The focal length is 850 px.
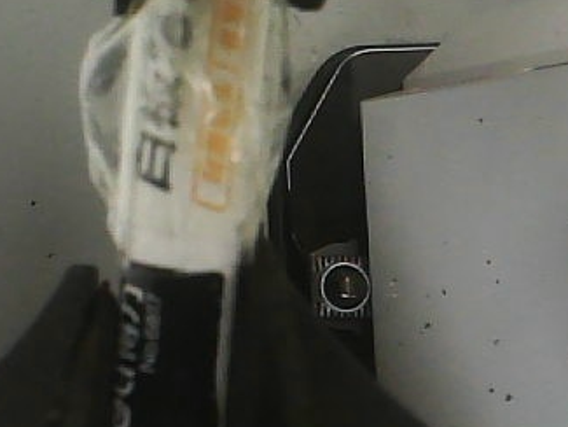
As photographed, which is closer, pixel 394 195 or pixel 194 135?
pixel 194 135

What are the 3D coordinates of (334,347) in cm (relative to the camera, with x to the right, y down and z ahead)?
(0.5, 1.5, 9.8)

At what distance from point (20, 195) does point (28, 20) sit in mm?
224

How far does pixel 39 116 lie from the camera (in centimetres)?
104.2

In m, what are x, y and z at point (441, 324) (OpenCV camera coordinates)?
(0.126, 0.089, 0.733)

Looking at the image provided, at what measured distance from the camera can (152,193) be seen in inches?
4.16

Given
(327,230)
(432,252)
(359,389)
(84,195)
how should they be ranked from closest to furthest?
(359,389) → (432,252) → (327,230) → (84,195)

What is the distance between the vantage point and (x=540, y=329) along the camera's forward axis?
61.2 centimetres

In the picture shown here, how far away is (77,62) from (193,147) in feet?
3.271

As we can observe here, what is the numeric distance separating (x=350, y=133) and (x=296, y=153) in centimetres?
6.3

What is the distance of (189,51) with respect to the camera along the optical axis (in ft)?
0.340

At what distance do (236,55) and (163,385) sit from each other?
41 mm

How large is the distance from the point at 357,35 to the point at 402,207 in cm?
37.0

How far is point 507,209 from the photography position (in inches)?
25.23

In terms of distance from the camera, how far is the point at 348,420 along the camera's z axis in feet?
0.269

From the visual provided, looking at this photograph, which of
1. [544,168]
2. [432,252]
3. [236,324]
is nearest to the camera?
[236,324]

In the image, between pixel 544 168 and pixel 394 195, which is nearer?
pixel 544 168

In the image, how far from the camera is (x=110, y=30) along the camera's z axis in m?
0.117

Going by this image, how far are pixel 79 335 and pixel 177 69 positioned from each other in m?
0.034

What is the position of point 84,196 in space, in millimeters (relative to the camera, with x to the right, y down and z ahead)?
(-246, -19, 1043)

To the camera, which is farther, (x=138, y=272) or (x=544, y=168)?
(x=544, y=168)

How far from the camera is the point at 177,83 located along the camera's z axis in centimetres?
10.4

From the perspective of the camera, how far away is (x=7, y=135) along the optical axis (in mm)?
1036
